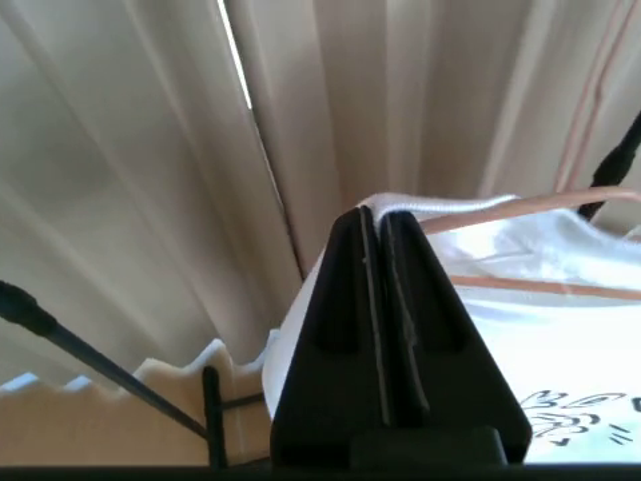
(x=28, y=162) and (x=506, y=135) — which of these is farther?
(x=506, y=135)

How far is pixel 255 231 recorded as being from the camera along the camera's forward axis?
86.8 centimetres

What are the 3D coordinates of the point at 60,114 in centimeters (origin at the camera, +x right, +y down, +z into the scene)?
(-33.5, -16.4, 57.7)

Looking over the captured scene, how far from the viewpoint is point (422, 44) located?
63.7cm

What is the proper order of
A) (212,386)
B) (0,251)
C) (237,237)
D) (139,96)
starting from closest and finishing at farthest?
(139,96), (0,251), (237,237), (212,386)

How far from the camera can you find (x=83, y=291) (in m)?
0.90

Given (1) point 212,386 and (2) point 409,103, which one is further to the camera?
(1) point 212,386

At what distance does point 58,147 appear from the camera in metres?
0.62

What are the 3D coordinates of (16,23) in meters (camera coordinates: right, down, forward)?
(-0.323, -0.232, 0.476)

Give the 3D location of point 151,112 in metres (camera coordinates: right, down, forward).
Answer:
(-0.234, -0.179, 0.617)

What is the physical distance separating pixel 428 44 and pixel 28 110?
552mm

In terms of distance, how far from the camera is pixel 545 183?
3.128ft

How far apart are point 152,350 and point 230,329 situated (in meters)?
0.24

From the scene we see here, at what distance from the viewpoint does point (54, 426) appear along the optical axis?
1.26m

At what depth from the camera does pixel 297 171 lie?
2.412ft

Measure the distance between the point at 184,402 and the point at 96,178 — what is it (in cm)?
80.3

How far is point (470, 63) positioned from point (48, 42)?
565 millimetres

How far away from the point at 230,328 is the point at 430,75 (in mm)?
754

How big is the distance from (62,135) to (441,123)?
23.65 inches

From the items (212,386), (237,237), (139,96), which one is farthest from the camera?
(212,386)

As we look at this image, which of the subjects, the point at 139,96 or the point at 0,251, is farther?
the point at 0,251

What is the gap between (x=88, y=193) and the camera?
0.70 metres

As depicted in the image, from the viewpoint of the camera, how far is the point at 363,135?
0.73m
